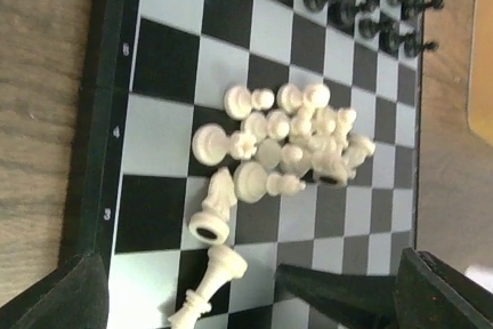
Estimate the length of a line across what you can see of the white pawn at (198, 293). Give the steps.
Physical span ≈ 4.0 cm
Endpoints: (171, 326), (234, 252)
Span in pixels = √((234 - 171)² + (326 - 252)²) = 97 px
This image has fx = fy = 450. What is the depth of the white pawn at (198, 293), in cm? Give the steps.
Depth = focal length × physical span / span in pixels = 450 × 4.0 / 97 = 18.6 cm
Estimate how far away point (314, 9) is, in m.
0.261
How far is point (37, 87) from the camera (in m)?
0.170
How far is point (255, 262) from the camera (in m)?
0.226
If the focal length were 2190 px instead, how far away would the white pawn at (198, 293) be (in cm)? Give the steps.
Depth = focal length × physical span / span in pixels = 2190 × 4.0 / 97 = 90.3 cm
